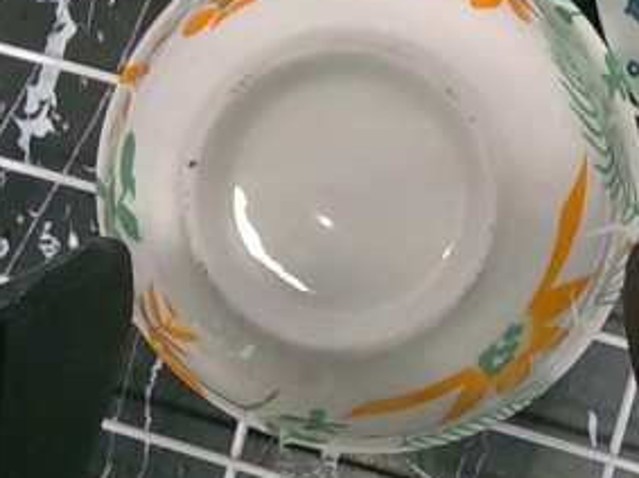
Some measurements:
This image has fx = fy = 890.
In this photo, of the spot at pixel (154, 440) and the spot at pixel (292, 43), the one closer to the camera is the spot at pixel (292, 43).
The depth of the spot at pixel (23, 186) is 264 mm.
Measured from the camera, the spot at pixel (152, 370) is 264 mm away.
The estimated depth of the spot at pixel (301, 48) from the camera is 151 mm.
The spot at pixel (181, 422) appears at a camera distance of 264 mm.
